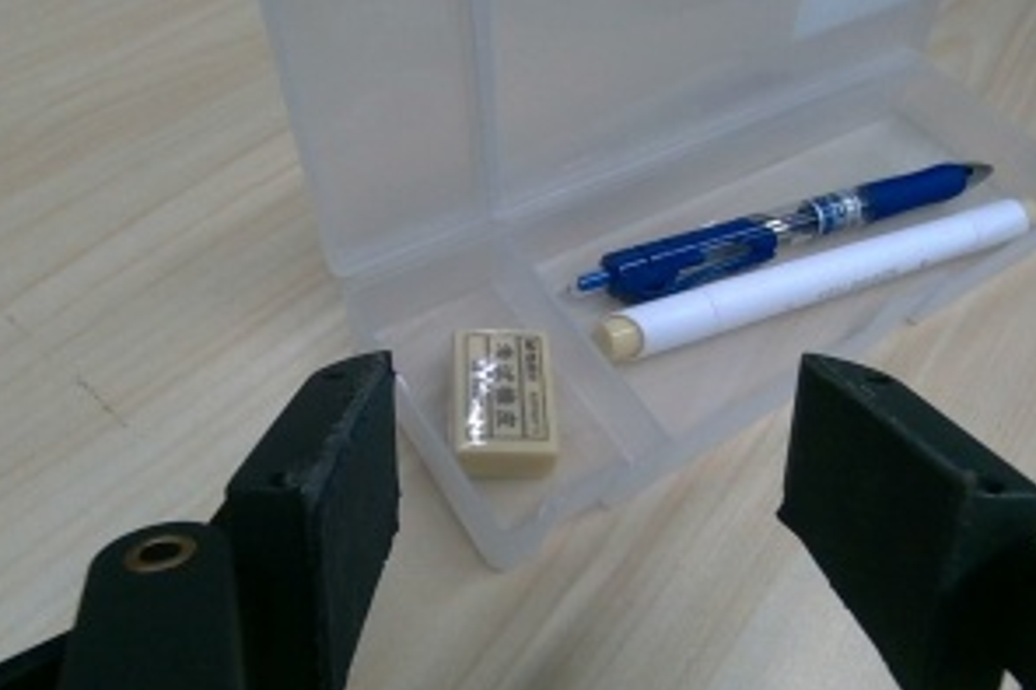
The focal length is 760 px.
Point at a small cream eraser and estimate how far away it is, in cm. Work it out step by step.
Position in the image: (505, 418)
Edge pixels: (505, 330), (505, 474)
Apparent span = 474 − 330 = 144 px
Real span ≈ 3.4 cm
Distance = focal length × real span ÷ apparent span = 760 × 3.4 ÷ 144 = 17.9 cm
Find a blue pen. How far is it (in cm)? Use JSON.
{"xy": [680, 260], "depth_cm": 20.1}
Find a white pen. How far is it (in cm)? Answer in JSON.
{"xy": [666, 323], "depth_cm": 18.8}
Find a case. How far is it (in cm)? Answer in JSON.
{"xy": [568, 96], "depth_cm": 18.2}
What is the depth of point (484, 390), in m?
0.171
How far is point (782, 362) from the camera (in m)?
0.200
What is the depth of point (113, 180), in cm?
21.1
